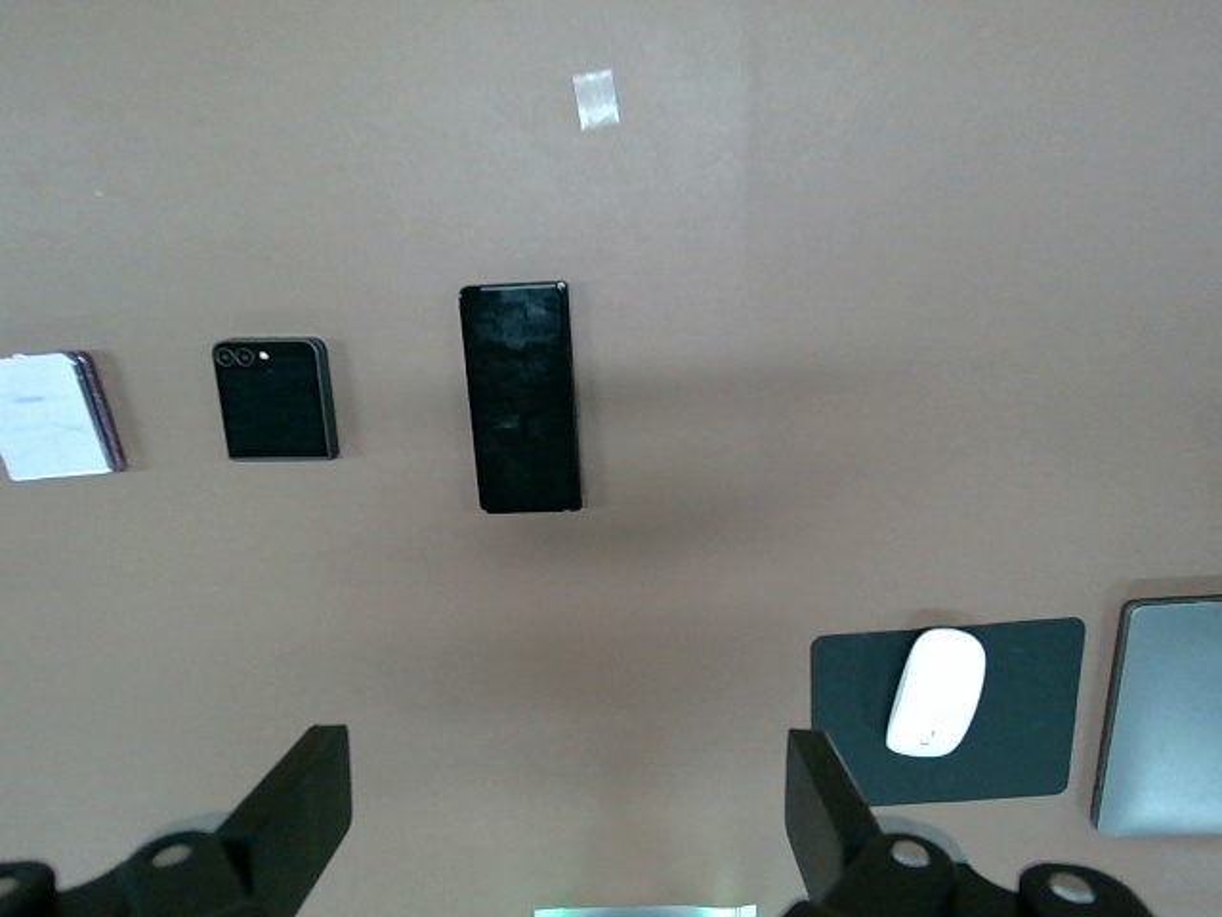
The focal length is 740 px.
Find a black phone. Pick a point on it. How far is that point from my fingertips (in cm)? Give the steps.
Where the fingertips would meet: pixel (570, 746), depth ~ 16.4 cm
Black phone: pixel (516, 323), depth ~ 48.4 cm
Forward = object depth - fingertip depth = 48.4 - 16.4 = 32.0 cm
Right of the fingertips ~ -5.5 cm
Down from the fingertips ~ -15.6 cm
Straight-line distance = sqrt(forward**2 + right**2 + down**2) = sqrt(32.0**2 + (-5.5)**2 + (-15.6)**2) = 36.0 cm
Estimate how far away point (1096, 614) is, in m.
0.548
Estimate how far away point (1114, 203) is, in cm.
46.1
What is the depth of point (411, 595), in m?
0.554
